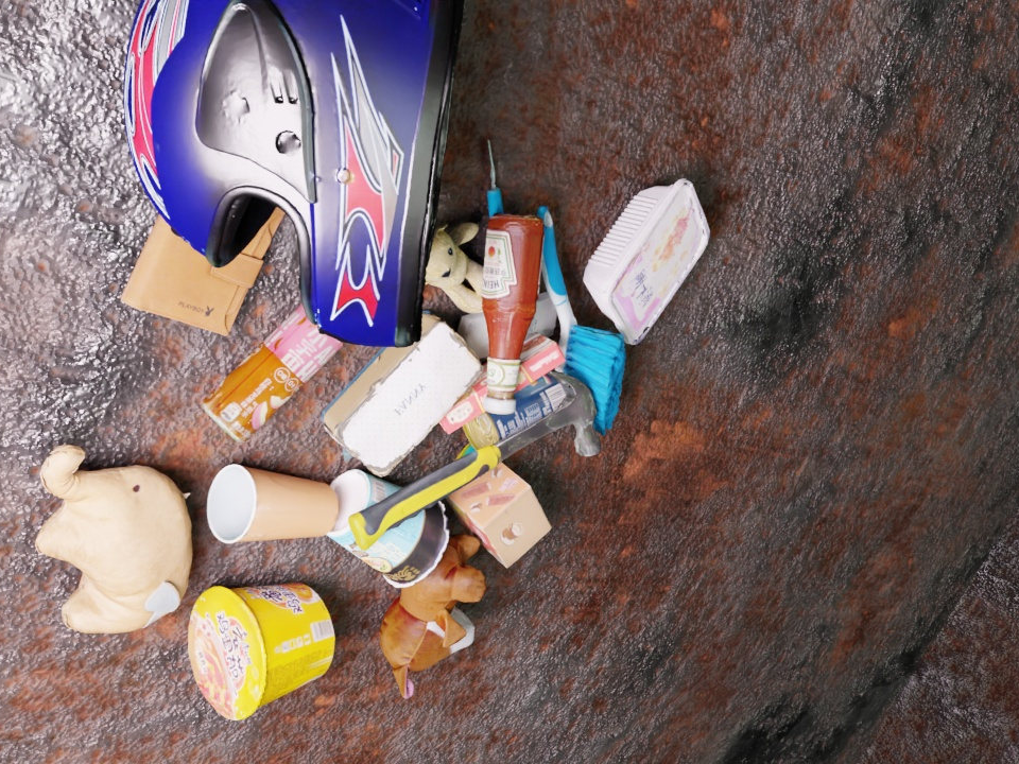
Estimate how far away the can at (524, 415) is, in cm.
114.6
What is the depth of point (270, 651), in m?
0.998
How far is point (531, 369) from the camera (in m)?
1.068
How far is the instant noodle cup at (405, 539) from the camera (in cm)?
108.8
